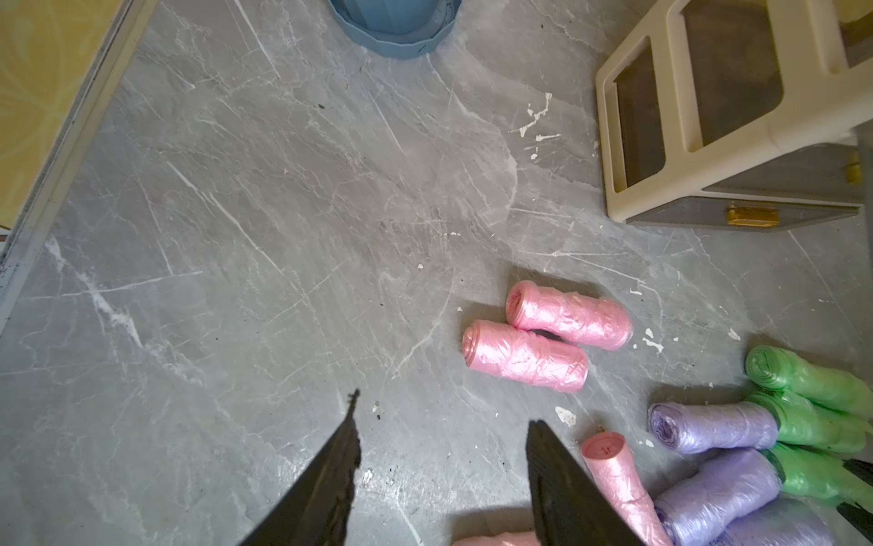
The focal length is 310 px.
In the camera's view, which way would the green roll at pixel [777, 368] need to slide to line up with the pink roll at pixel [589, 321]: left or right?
left
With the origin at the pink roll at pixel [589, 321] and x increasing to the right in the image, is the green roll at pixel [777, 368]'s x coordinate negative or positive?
positive
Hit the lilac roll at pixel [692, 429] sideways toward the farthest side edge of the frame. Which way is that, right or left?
left
